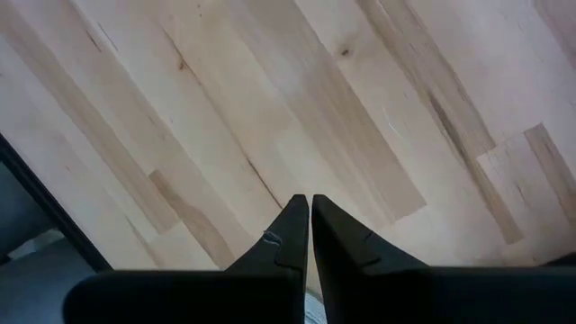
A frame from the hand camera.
Operator: Would you say the surface at [184, 236] lies more than 17 in from where the camera is? Answer in JSON.
Robot: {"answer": false}
Operator: Would you say the surface at [283, 84] lies more than 15 in from where the camera is? Answer in JSON.
Robot: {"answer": false}
Operator: Would you say the surface at [458, 193] lies more than 20 in from where the camera is? Answer in JSON.
Robot: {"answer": false}
Operator: Would you say the surface at [160, 118] lies more than 6.5 in from where the camera is? Answer in JSON.
Robot: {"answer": true}
